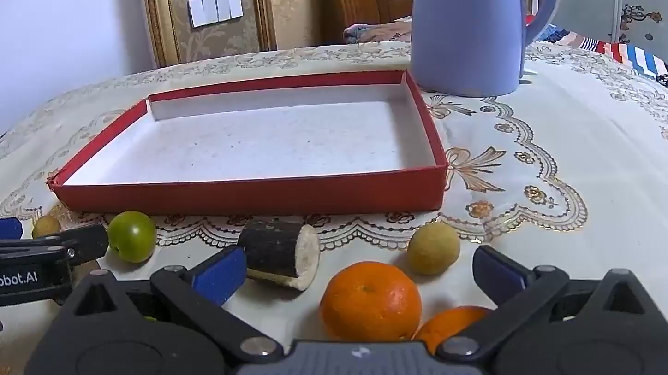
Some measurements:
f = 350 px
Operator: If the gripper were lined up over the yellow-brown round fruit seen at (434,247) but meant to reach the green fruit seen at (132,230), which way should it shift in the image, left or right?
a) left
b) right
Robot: a
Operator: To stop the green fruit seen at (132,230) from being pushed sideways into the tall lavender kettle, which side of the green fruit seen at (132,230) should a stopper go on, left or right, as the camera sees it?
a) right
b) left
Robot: a
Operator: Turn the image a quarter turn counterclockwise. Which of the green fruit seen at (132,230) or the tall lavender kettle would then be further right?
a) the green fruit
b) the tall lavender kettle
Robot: a
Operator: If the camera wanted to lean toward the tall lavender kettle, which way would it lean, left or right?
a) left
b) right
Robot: b
